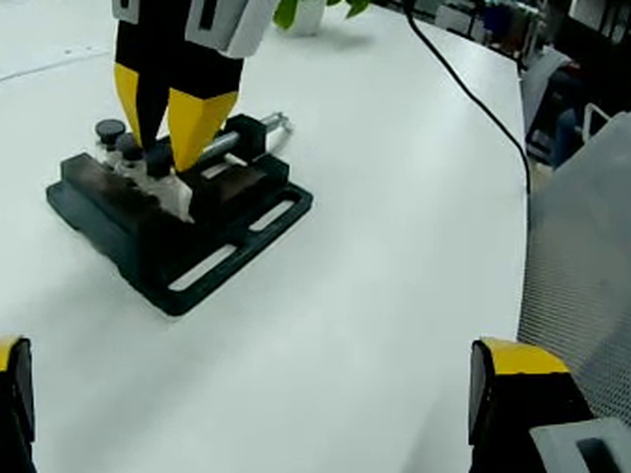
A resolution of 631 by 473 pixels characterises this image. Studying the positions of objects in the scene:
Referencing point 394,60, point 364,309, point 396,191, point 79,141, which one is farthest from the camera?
point 394,60

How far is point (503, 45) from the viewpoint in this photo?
4.159m

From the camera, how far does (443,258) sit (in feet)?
0.983

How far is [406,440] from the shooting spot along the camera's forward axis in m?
0.180

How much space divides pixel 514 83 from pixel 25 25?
1.256 m

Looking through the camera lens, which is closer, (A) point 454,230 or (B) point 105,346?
(B) point 105,346

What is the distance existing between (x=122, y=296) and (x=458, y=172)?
0.368m

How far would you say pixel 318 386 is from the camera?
0.193 metres

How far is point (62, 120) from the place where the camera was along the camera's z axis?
30.3 centimetres

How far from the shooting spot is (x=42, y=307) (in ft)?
0.559

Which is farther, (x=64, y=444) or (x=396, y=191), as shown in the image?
(x=396, y=191)

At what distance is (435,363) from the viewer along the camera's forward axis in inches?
8.78

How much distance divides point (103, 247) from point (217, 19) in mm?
143

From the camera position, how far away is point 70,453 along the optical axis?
12.6 centimetres

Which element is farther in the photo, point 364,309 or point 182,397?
point 364,309

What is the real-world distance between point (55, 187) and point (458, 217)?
0.333 meters

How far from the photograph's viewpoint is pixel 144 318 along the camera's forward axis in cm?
19.0

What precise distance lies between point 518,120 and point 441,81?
183 millimetres

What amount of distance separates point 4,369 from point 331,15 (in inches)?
49.48

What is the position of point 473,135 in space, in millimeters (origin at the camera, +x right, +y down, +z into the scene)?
(238, -139, 541)

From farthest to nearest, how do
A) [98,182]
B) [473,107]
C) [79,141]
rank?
[473,107] > [79,141] > [98,182]

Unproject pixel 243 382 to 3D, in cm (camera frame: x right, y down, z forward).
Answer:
(-3.2, 7.2, 18.3)

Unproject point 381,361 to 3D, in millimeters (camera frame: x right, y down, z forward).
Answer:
(39, 71, 214)
